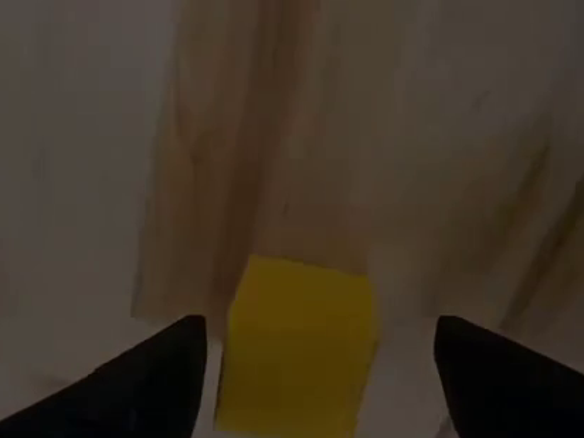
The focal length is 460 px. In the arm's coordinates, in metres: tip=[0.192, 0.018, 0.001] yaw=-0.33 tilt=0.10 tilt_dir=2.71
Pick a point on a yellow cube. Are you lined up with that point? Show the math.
Yellow cube: at (296, 350)
Going straight down, the gripper lands at: (326, 339)
Error right in the image ≈ -0.005 m
Error up in the image ≈ 0.009 m (measured parallel to the ground, though from here the point appears below the landing spot)
Image right, in the arm's axes = (cos(yaw), sin(yaw)) = (cos(-0.33), sin(-0.33)) = (0.946, -0.324)
Image up, in the arm's axes = (-sin(yaw), cos(yaw)) = (0.324, 0.946)
Move = error right · image right + error up · image up = -0.005 · (0.946, -0.324) + 0.009 · (0.324, 0.946) = (-0.002, 0.010) m
New position = tip + move = (0.192, 0.018) + (-0.002, 0.010) = (0.190, 0.028) m
Distance to move = √((-0.002)² + 0.010²) = 0.010 m
Lined up (within 0.02 m)? 0.010 < 0.02, so yes
